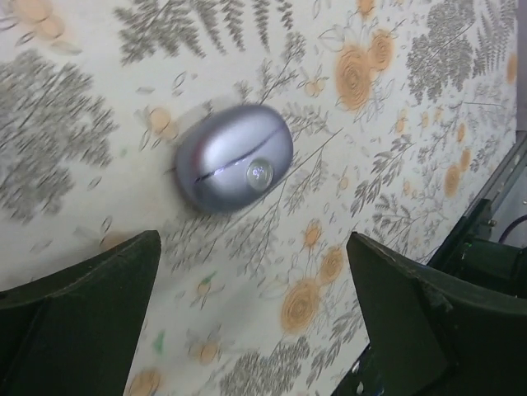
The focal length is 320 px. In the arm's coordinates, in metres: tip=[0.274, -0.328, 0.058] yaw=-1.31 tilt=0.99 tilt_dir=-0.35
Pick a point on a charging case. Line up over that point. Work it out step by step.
Charging case: at (235, 157)
Where the gripper would land: (209, 226)
Error right in the picture ≈ -0.003 m
Error up in the picture ≈ 0.038 m
Picture right, in the arm's axes = (cos(yaw), sin(yaw)) = (cos(-1.31), sin(-1.31)) = (0.258, -0.966)
Picture up, in the arm's axes = (-sin(yaw), cos(yaw)) = (0.966, 0.258)
Move = error right · picture right + error up · picture up = -0.003 · (0.258, -0.966) + 0.038 · (0.966, 0.258) = (0.036, 0.013) m
Target = tip + move = (0.274, -0.328) + (0.036, 0.013) = (0.310, -0.315) m
Distance to move = √(0.036² + 0.013²) = 0.038 m
Lined up already (within 0.02 m)? 0.038 ≥ 0.02, so no
